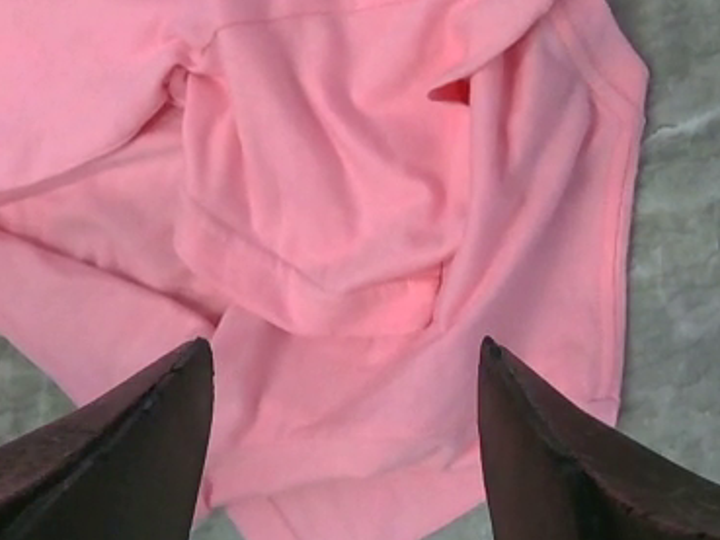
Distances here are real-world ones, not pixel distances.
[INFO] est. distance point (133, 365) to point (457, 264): 15.6 cm
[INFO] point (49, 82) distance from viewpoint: 36.3 cm
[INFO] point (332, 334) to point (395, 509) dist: 8.3 cm
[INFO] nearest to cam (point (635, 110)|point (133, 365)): point (635, 110)
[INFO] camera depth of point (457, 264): 30.7 cm
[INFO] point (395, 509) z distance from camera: 33.4 cm
